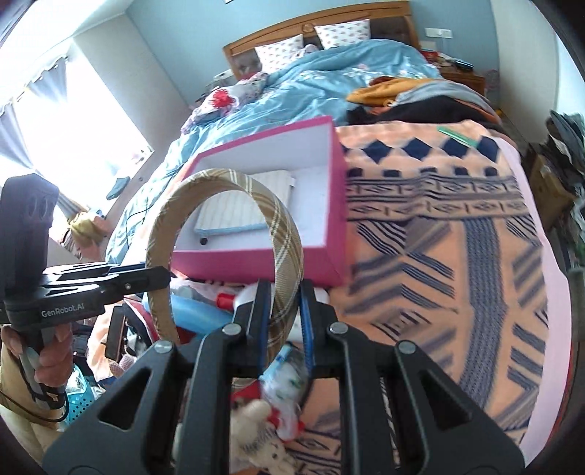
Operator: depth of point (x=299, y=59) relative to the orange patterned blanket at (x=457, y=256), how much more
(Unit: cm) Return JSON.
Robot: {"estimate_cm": 94.5}
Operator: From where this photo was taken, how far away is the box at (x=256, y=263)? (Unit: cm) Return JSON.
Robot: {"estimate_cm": 26.0}
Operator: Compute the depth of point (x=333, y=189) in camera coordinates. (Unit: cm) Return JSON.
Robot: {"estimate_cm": 25.6}
